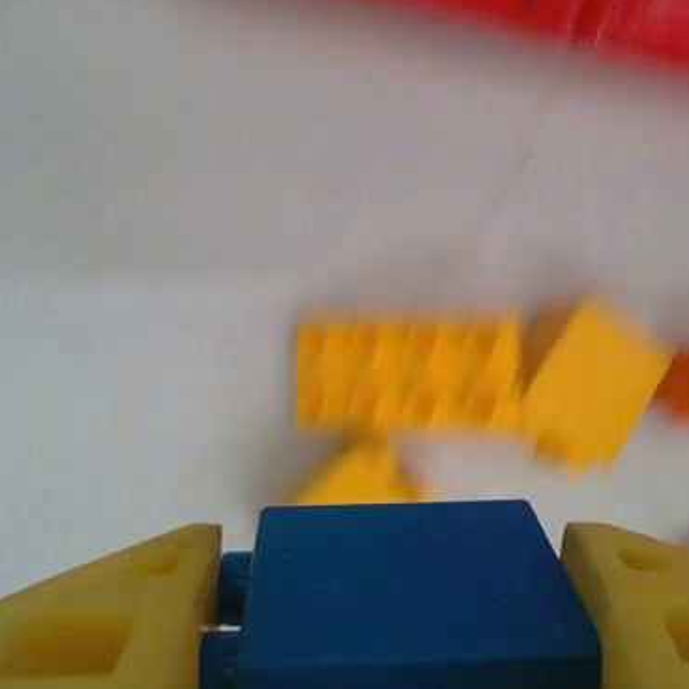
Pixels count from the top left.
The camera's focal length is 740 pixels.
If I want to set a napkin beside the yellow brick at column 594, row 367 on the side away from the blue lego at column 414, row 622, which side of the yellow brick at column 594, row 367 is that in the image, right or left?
right
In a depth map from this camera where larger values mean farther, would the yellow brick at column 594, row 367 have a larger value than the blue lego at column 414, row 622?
yes
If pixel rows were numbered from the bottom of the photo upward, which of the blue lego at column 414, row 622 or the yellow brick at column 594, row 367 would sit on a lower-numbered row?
the blue lego
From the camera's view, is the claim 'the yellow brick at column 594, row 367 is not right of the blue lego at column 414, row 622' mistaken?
yes
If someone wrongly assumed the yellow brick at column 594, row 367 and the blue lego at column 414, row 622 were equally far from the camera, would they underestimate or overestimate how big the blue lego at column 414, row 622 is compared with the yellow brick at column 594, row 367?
overestimate
